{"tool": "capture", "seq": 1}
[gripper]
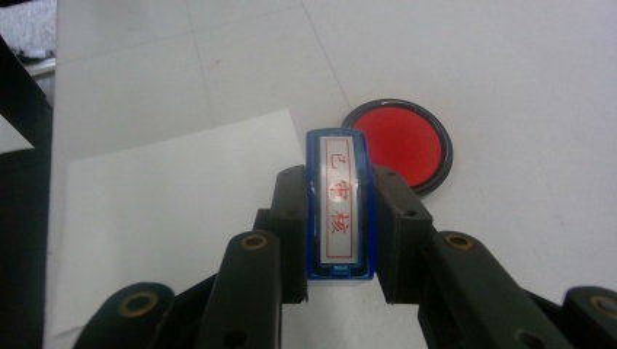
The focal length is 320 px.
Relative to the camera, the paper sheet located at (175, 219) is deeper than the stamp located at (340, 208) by 93 mm.
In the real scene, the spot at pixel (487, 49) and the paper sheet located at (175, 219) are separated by 249 mm, point to point.
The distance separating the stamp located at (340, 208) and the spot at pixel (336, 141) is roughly 24 mm.
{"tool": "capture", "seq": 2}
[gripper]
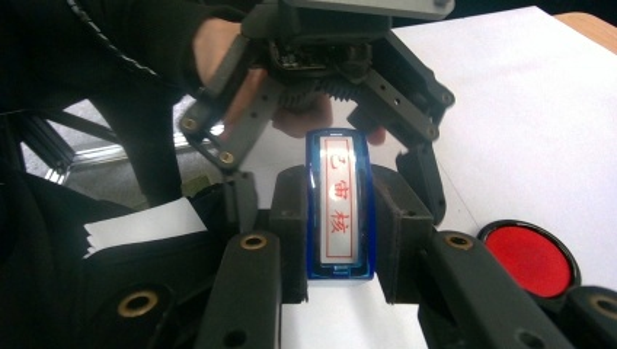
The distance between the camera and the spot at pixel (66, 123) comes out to 1222 mm.
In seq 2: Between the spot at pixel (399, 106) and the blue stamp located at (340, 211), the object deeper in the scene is the spot at pixel (399, 106).
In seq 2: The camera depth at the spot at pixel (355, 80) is 152 mm.
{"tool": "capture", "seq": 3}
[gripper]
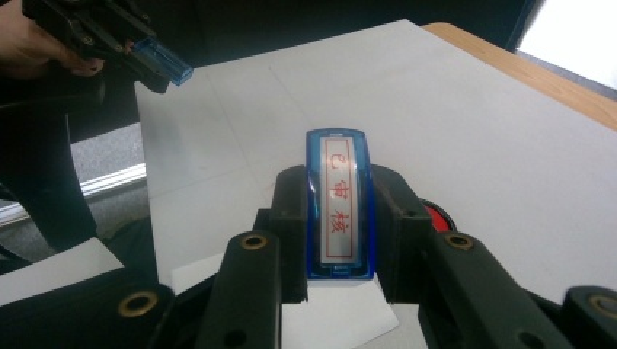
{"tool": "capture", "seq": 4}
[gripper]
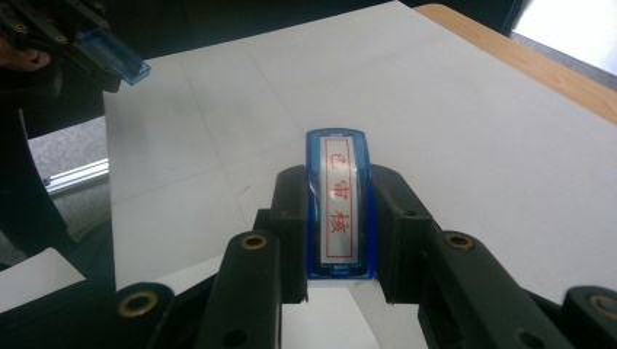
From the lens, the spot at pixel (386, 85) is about 396 mm away.
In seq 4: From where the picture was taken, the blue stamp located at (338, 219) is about 92 mm away.
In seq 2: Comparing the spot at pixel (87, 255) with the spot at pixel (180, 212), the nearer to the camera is the spot at pixel (87, 255).
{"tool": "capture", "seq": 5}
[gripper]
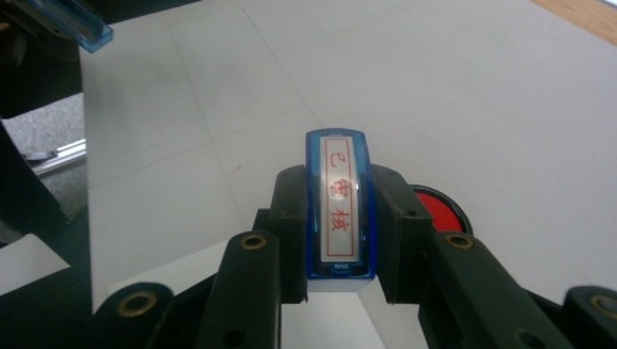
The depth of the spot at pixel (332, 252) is 89 mm.
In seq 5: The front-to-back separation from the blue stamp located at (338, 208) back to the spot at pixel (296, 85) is 220 mm.
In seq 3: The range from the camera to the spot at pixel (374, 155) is 348 mm.
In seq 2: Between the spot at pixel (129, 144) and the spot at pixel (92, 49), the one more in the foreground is the spot at pixel (92, 49).
